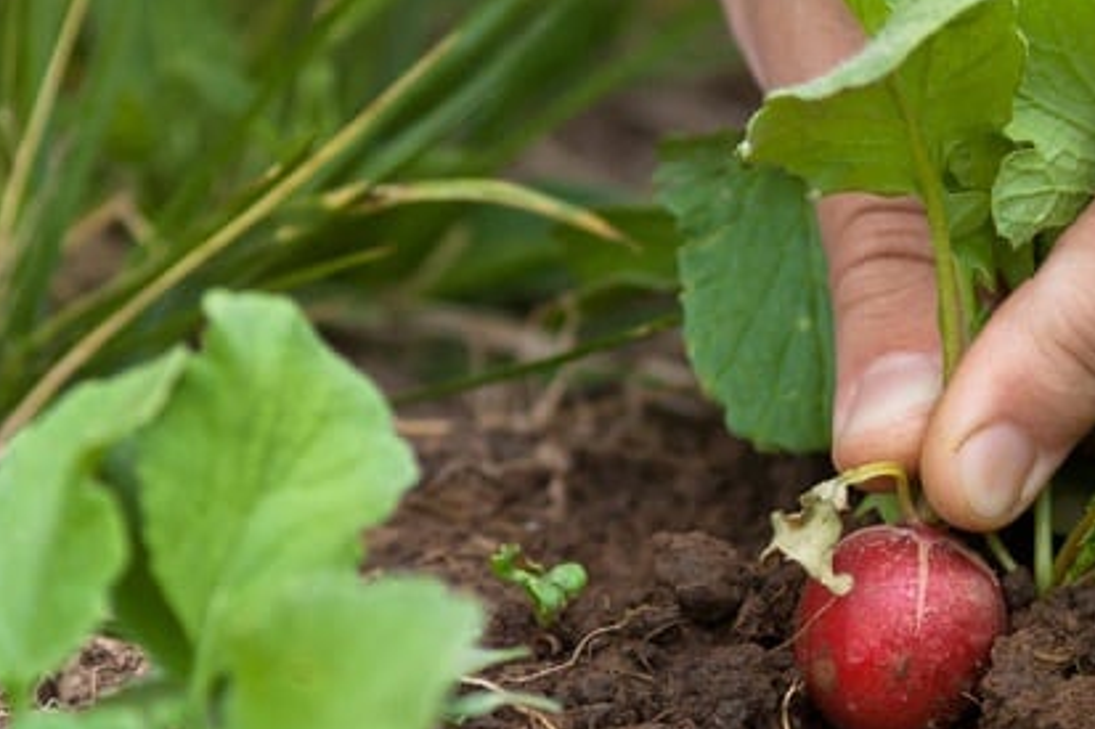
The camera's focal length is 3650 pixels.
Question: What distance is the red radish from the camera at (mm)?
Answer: Looks like 472mm.

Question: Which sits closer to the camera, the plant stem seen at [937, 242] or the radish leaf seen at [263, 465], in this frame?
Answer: That's the radish leaf.

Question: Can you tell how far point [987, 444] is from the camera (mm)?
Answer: Depth: 479mm.

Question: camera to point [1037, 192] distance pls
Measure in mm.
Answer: Maybe 485mm.

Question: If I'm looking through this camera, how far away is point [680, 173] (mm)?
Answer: It's about 541mm away.

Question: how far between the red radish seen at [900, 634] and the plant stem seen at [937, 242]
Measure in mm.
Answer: 56mm or so.

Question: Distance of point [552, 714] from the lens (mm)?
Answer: Estimated at 475mm.

